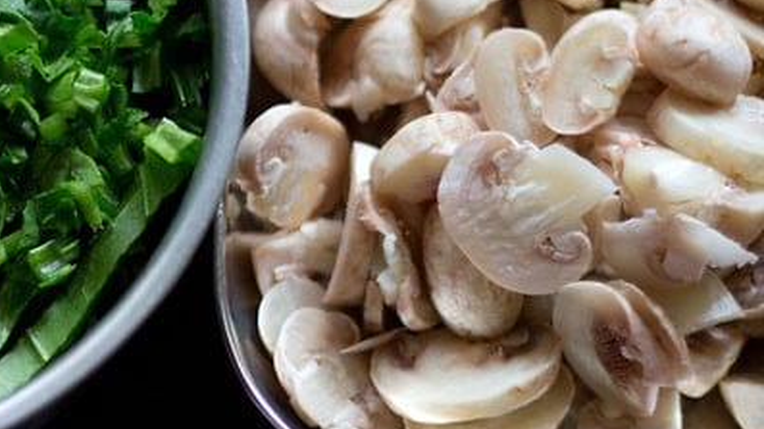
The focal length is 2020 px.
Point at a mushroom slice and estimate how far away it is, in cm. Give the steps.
Location: (464, 372)
Edge pixels: (372, 381), (560, 364)
Span in the image = √((560 - 372)² + (381 - 364)²) = 189 px
True span ≈ 4.0 cm
Depth = focal length × true span / span in the image = 2020 × 4.0 / 189 = 42.8 cm
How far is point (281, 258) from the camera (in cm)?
45.1
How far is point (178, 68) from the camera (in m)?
0.452
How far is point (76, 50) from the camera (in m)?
0.436
